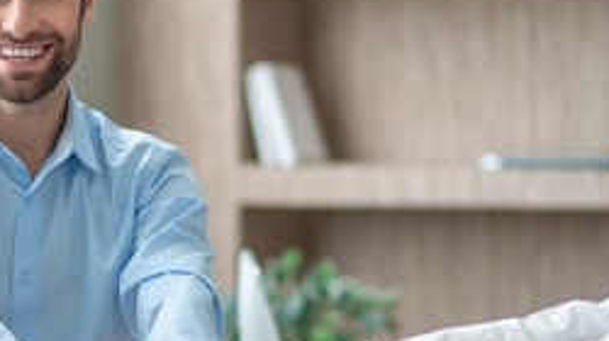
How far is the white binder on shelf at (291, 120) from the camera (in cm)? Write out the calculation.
Edge pixels: (275, 62), (294, 167)
True size ~ 23.7 cm
Size in pixels = sqrt((294 - 275)**2 + (167 - 62)**2) = 107 px
Focal length ~ 2400 px
Depth = focal length * true size / size in pixels = 2400 * 23.7 / 107 = 531.6 cm
